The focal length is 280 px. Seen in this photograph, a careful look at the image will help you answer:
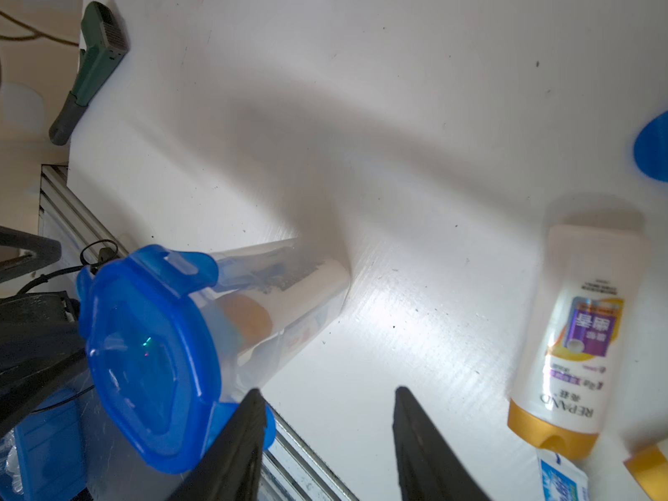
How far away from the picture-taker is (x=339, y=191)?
0.707ft

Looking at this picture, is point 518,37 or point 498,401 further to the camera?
point 498,401

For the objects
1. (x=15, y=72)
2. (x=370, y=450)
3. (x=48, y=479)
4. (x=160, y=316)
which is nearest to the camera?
(x=160, y=316)

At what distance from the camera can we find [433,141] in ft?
0.60

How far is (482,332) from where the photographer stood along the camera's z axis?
0.19 metres

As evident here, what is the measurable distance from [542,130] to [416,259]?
0.322 ft

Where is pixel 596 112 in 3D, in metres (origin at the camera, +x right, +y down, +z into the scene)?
(0.137, -0.067, 0.150)

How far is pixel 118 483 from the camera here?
0.45m

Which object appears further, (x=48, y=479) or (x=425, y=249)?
(x=48, y=479)

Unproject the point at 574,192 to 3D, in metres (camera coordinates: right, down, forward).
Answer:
(0.132, -0.030, 0.159)

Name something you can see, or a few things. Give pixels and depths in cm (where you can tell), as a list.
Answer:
- jar (263, 303)
- bottle (575, 330): 14.8 cm

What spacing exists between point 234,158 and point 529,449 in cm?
30.3

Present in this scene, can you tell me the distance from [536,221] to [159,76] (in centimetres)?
35.7

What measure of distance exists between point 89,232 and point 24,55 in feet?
0.80

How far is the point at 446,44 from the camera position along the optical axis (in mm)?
173

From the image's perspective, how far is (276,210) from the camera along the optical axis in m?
0.24

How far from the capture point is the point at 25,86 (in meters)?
0.38

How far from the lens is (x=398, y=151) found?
0.19m
